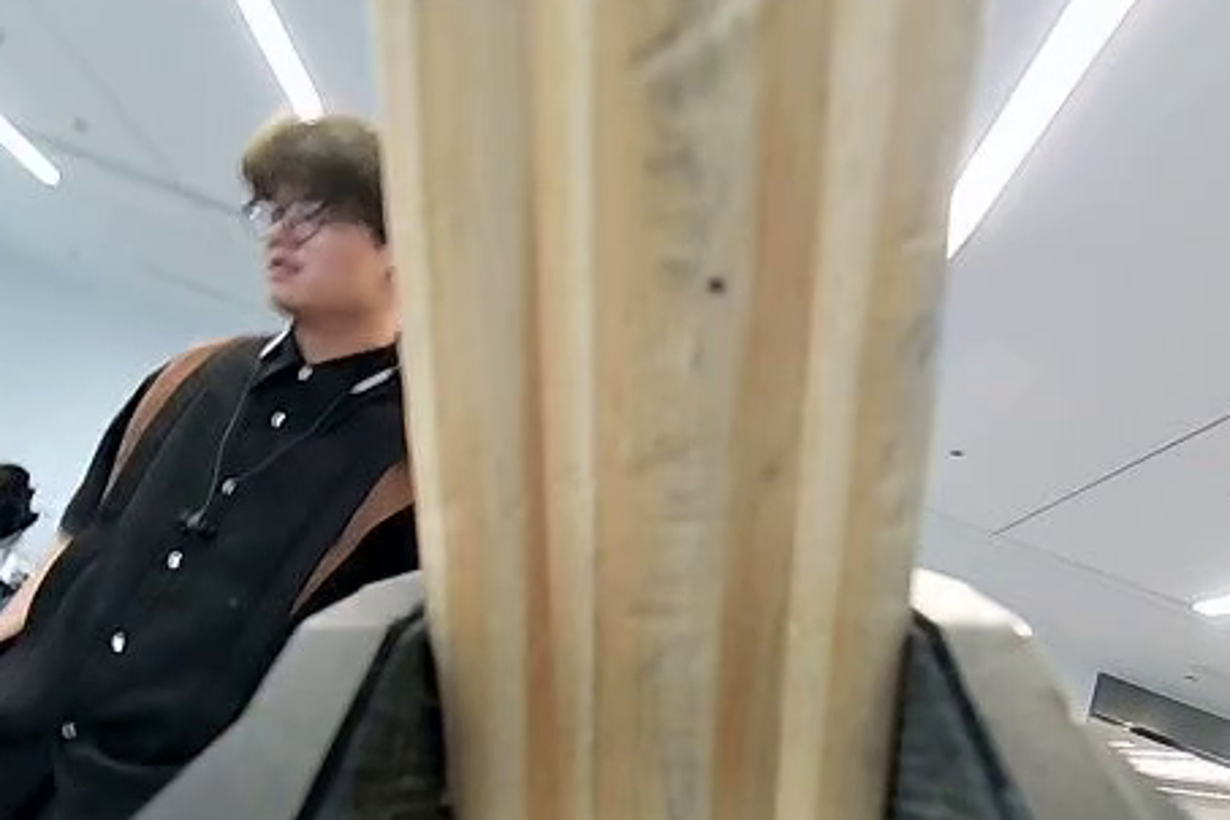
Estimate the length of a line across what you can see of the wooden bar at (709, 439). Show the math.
Real span ≈ 4.4 cm
Opposite edges: (414, 439), (924, 439)
Apparent span = 924 - 414 = 510 px
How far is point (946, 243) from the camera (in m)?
0.067
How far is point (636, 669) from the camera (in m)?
0.074
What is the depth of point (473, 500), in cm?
7.3
